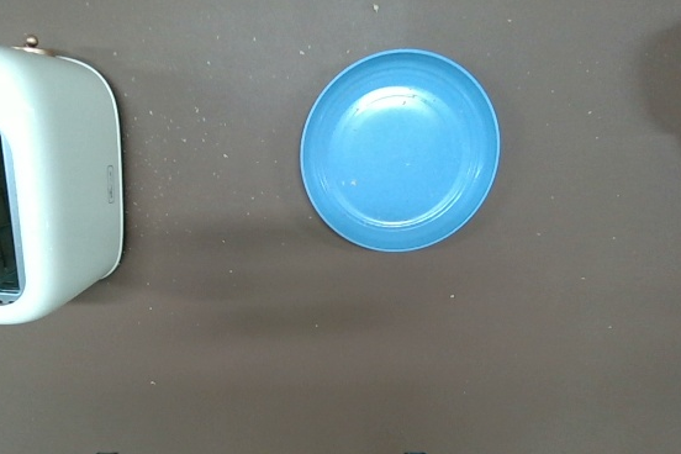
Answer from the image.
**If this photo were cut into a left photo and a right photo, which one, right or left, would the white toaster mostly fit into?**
left

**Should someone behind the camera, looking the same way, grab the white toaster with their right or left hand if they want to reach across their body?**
right

